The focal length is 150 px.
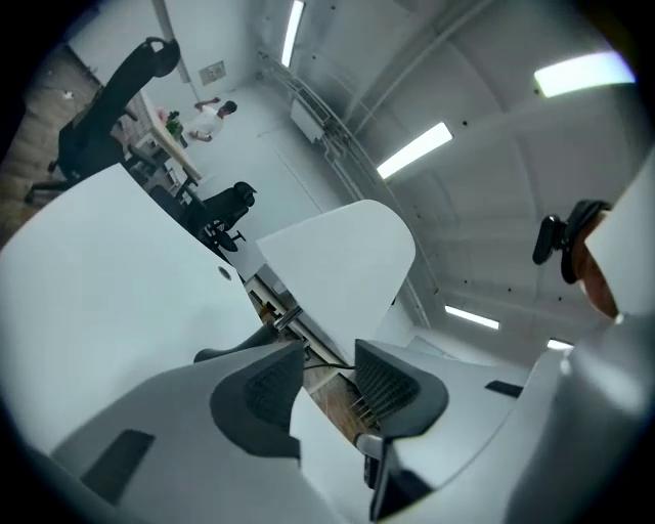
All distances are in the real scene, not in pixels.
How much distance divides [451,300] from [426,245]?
1.741 metres

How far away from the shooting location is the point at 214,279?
16.90 inches

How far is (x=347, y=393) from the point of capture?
287.7 cm

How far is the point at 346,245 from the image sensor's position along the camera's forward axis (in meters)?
0.180

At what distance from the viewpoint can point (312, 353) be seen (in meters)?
3.179

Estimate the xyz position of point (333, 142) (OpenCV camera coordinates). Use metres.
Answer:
(0.059, -2.369, 2.583)

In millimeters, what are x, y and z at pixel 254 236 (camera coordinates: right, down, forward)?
(-1459, -511, 2785)

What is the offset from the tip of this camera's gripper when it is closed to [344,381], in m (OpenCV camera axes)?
(0.356, 2.965, 3.280)

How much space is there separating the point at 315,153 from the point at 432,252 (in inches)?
145.65

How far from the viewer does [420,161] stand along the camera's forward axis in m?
2.247

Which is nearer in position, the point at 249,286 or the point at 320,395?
the point at 249,286

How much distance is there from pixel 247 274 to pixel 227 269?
2484 mm

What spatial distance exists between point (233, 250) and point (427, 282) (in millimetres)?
4653

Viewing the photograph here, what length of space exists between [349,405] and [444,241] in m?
4.007

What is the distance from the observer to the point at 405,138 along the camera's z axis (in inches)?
80.58

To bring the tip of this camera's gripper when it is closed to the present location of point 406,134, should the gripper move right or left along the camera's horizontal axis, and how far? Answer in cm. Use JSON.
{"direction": "right", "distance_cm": 127.0}

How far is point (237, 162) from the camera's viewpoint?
255.0 centimetres

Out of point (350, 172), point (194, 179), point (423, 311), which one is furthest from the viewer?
point (423, 311)

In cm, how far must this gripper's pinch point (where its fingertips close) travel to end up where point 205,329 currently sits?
31.0

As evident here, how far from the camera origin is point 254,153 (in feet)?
8.681

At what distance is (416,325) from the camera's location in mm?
4164

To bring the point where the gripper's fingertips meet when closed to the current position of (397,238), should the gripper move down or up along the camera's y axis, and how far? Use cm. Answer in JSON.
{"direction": "up", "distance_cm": 8.6}

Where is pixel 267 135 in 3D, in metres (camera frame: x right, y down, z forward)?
(-1.374, -2.819, 2.696)

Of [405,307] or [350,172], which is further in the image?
[405,307]

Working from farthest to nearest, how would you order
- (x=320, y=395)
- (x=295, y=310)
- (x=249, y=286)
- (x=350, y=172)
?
(x=350, y=172) > (x=320, y=395) > (x=249, y=286) > (x=295, y=310)

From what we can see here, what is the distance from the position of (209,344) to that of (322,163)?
3.803 m
